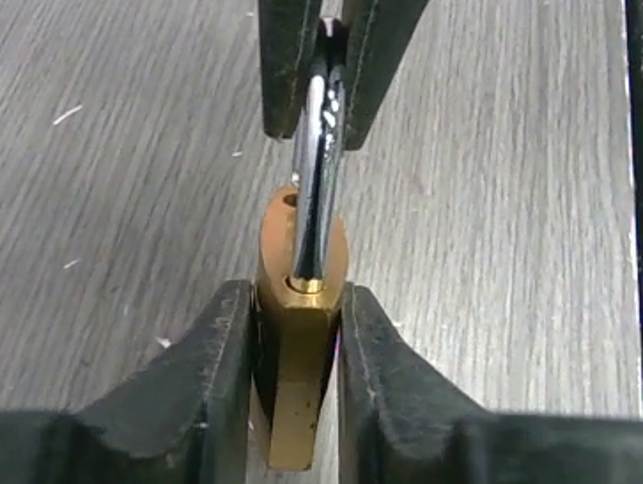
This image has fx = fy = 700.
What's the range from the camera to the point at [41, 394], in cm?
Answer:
16.6 cm
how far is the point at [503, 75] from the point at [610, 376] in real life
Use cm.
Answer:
10.5 cm
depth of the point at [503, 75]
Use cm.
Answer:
23.8 cm
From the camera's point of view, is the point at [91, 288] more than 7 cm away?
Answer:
Yes
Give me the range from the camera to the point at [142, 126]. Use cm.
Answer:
20.5 cm
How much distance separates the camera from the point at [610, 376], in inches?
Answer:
7.6 in
